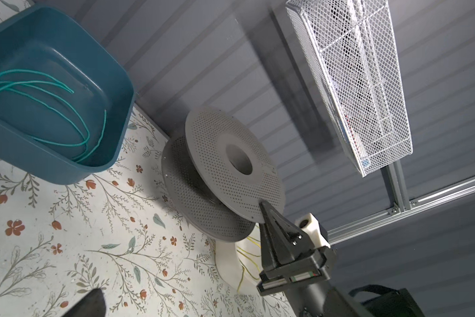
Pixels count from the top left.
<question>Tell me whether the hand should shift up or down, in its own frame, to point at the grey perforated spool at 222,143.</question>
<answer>Down</answer>
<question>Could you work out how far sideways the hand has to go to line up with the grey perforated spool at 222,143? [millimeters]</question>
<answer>Right: 15 millimeters</answer>
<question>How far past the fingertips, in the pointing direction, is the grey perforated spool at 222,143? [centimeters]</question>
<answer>25.9 centimeters</answer>
